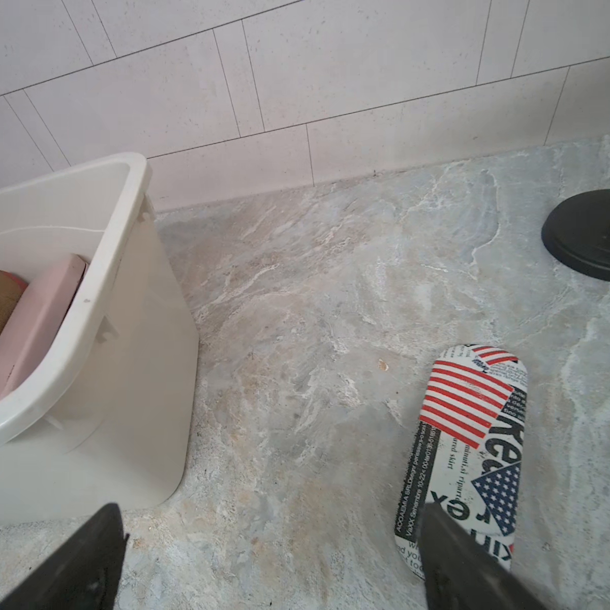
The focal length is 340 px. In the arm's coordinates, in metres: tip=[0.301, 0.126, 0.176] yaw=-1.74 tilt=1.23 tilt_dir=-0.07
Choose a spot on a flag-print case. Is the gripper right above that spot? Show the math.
Flag-print case: pixel (465, 458)
Spot straight below the gripper: (335, 604)
Offset right in the picture ≈ 0.091 m
Offset up in the picture ≈ 0.061 m
Picture right, in the arm's axes = (cos(yaw), sin(yaw)) = (cos(-1.74), sin(-1.74)) = (-0.168, -0.986)
Picture up, in the arm's axes = (-sin(yaw), cos(yaw)) = (0.986, -0.168)
Move = offset right × picture right + offset up × picture up = 0.091 × (-0.168, -0.986) + 0.061 × (0.986, -0.168) = (0.045, -0.100) m
Goal = tip + move = (0.301, 0.126) + (0.045, -0.100) = (0.346, 0.026) m
Length of the move = √(0.045² + (-0.100)²) = 0.110 m
Lined up (within 0.02 m)? 0.110 ≥ 0.02, so no
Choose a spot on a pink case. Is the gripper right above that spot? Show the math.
Pink case: pixel (31, 329)
Spot straight below the gripper: (335, 604)
Offset right in the picture ≈ -0.182 m
Offset up in the picture ≈ 0.135 m
Picture right, in the arm's axes = (cos(yaw), sin(yaw)) = (cos(-1.74), sin(-1.74)) = (-0.168, -0.986)
Picture up, in the arm's axes = (-sin(yaw), cos(yaw)) = (0.986, -0.168)
Move = offset right × picture right + offset up × picture up = -0.182 × (-0.168, -0.986) + 0.135 × (0.986, -0.168) = (0.164, 0.157) m
Goal = tip + move = (0.301, 0.126) + (0.164, 0.157) = (0.465, 0.283) m
Length of the move = √(0.164² + 0.157²) = 0.227 m
Lined up (within 0.02 m)? 0.227 ≥ 0.02, so no
